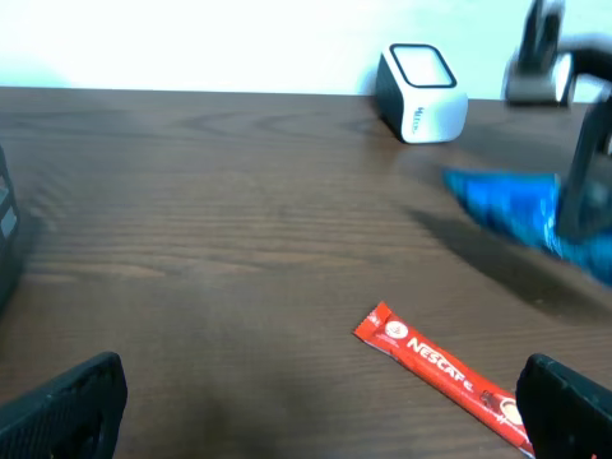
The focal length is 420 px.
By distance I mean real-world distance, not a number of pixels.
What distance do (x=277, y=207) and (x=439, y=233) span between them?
15.3 cm

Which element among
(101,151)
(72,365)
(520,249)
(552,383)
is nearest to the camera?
(552,383)

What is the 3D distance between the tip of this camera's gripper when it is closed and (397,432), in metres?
0.17

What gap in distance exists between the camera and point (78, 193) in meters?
0.38

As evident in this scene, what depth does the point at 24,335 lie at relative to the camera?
0.874 ft

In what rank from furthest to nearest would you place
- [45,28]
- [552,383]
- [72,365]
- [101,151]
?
[45,28]
[101,151]
[72,365]
[552,383]

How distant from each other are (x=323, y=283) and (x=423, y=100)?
277mm

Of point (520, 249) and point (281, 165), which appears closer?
point (520, 249)

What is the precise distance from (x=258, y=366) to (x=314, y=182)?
0.22 metres

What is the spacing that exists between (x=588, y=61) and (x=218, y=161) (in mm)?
333

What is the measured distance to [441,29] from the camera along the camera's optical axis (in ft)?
1.89

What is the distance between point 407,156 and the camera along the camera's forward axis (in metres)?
0.49

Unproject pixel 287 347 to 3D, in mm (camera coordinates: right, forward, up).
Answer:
(-12, 276, -78)

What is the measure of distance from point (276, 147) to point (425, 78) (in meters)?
0.20

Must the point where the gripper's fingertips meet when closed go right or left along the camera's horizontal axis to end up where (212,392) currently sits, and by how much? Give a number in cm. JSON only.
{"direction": "left", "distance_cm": 5.8}

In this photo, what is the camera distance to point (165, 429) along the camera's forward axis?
23.0 cm

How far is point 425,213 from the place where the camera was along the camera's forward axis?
1.323 feet

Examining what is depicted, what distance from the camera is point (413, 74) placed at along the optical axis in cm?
49.7

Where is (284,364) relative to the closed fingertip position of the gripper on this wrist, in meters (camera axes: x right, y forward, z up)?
(-0.016, 0.171, -0.052)

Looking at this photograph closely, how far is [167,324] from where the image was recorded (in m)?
0.28

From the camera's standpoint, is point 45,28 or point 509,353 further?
point 45,28

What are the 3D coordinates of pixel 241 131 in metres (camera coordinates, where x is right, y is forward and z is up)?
(-0.077, 0.498, 0.117)

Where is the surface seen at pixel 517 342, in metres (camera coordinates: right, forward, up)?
(0.152, 0.292, -0.081)

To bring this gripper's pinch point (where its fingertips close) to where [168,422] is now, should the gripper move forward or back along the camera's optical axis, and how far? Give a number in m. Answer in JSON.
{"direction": "forward", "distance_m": 0.138}

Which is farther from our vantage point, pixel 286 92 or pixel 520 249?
pixel 286 92

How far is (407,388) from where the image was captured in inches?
10.18

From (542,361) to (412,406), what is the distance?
0.602 feet
